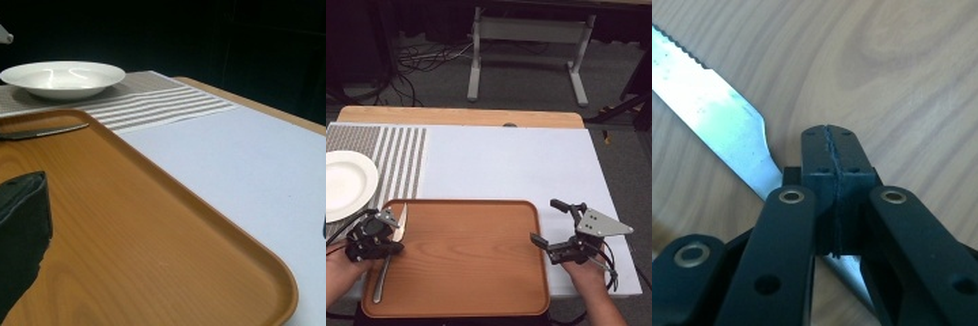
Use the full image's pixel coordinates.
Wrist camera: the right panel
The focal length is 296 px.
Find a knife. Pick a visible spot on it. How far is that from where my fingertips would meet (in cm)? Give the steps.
Where the fingertips would meet: at (832, 168), depth ≈ 11.2 cm
Knife: at (701, 102), depth ≈ 10.7 cm
Forward = object depth − fingertip depth = 10.7 − 11.2 = -0.5 cm
Right of the fingertips ≈ -4.8 cm
Down from the fingertips ≈ -2.4 cm
Distance = √(forward² + right² + down²) = √((-0.5)² + (-4.8)² + (-2.4)²) = 5.4 cm
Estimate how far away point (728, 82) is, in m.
0.110
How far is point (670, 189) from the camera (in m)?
0.104
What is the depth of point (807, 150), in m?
0.089
